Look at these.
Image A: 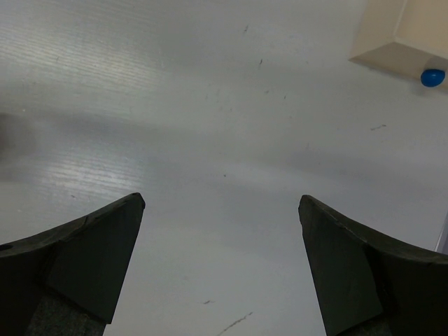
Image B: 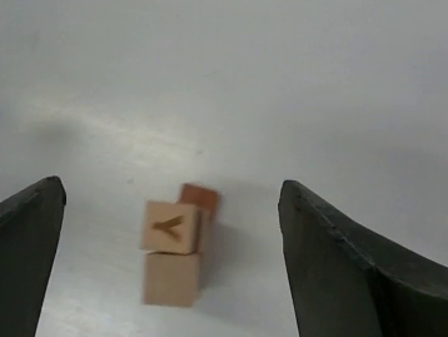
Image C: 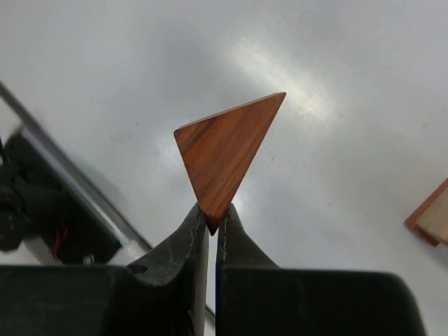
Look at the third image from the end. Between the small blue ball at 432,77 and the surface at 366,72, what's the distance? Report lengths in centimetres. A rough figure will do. 6
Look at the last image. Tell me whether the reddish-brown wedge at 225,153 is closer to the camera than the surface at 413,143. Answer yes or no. yes
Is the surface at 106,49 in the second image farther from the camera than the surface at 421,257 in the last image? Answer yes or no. yes
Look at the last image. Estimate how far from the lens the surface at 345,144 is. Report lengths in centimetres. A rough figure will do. 31
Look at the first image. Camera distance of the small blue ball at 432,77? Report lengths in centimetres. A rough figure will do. 26
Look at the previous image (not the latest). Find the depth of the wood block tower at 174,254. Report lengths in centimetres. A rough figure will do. 31
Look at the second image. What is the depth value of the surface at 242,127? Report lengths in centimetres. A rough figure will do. 42
